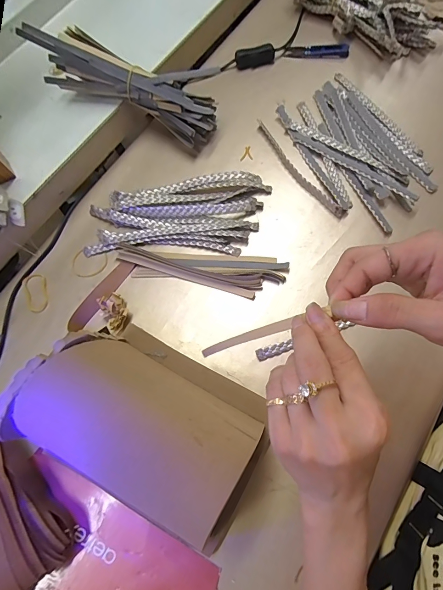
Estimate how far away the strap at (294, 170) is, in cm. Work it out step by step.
Opposite edges: (258, 128), (340, 218)
Actual span ≈ 16.6 cm
Span in pixels = √((340 - 258)² + (218 - 128)²) = 122 px
Focal length ≈ 320 px
Distance from the camera = focal length × actual span / span in pixels = 320 × 16.6 / 122 = 43.5 cm
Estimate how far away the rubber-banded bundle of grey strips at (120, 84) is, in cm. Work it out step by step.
Opposite edges: (15, 33), (216, 125)
Actual span ≈ 29.6 cm
Span in pixels = √((216 - 15)² + (125 - 33)²) = 221 px
Distance from the camera = focal length × actual span / span in pixels = 320 × 29.6 / 221 = 42.9 cm
